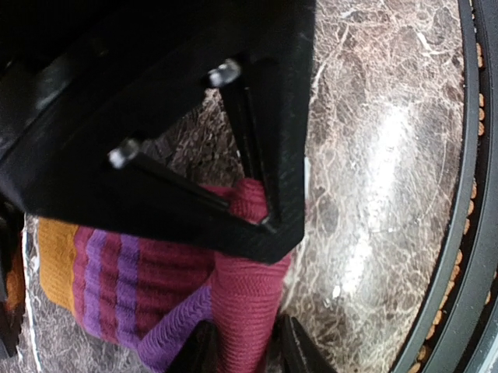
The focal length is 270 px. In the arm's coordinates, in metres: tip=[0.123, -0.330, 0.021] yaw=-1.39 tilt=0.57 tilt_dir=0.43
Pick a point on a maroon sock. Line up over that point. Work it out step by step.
Maroon sock: at (156, 287)
Where the gripper would land: (248, 326)
Gap right in the image ≈ -0.038 m
Gap up in the image ≈ 0.013 m
Image right, in the arm's axes = (cos(yaw), sin(yaw)) = (cos(-1.39), sin(-1.39)) = (0.180, -0.984)
Image up, in the arm's axes = (-sin(yaw), cos(yaw)) = (0.984, 0.180)
Move = gap right × image right + gap up × image up = -0.038 × (0.180, -0.984) + 0.013 × (0.984, 0.180) = (0.006, 0.040) m
Goal = tip + move = (0.123, -0.330) + (0.006, 0.040) = (0.129, -0.290) m
Length of the move = √(0.006² + 0.040²) = 0.040 m
Already lined up (within 0.02 m)? 0.040 ≥ 0.02, so no
